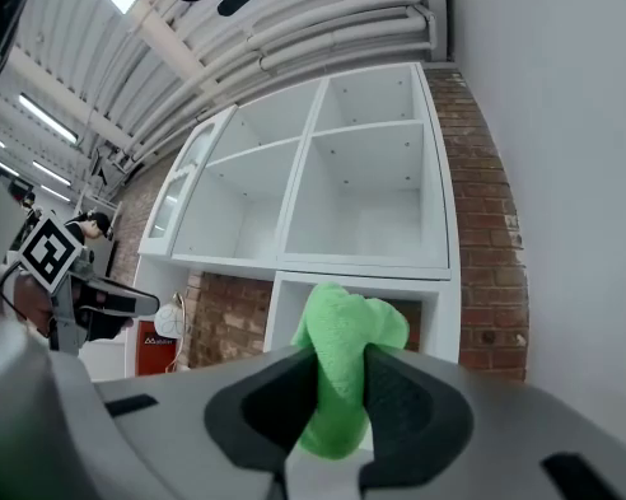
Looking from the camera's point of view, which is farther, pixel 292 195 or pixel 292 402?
pixel 292 195

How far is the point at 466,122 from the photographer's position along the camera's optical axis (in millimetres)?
579

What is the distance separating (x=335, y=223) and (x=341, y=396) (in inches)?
20.21

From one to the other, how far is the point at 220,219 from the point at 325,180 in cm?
43.2

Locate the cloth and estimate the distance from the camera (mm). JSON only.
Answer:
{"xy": [341, 339], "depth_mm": 94}

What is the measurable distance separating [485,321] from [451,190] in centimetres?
41.4

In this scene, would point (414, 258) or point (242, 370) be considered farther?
point (414, 258)

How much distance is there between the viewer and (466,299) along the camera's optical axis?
1.419 ft

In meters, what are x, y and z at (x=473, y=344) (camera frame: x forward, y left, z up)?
(0.387, -0.433, -0.264)

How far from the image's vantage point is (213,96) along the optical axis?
4.097 feet

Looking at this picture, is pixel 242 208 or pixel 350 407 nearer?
pixel 350 407

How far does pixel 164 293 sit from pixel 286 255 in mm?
737

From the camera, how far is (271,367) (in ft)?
0.237

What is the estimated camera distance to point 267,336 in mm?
315

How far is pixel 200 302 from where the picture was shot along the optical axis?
0.878 metres

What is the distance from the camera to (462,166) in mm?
541

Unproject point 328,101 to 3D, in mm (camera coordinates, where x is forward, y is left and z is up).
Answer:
(513, -36, 464)

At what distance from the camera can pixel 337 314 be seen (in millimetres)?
99
